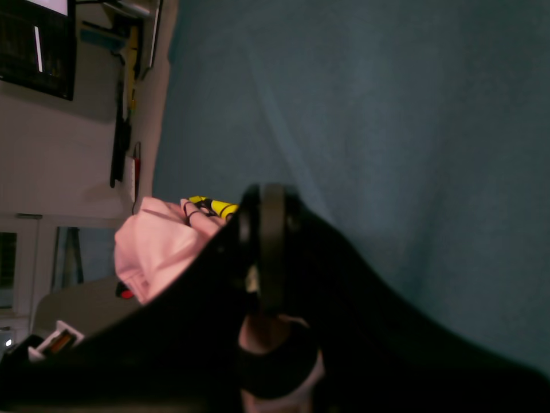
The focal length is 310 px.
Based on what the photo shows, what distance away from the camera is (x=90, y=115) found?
52.67 inches

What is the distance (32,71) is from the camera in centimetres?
90.9

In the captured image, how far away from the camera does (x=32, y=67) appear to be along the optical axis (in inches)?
35.39

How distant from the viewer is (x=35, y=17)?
2.578ft

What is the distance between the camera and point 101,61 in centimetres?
130.2

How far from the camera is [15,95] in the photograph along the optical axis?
1.184 meters

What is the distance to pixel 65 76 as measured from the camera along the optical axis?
93.2cm

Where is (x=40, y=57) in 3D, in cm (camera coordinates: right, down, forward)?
(-65.0, -41.4, 87.2)

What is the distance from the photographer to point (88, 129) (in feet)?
4.417

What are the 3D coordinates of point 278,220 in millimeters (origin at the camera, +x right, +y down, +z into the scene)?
(1, 4, 86)

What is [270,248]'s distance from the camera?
8.5 centimetres

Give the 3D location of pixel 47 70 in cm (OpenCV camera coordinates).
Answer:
(-65.6, -39.2, 90.7)
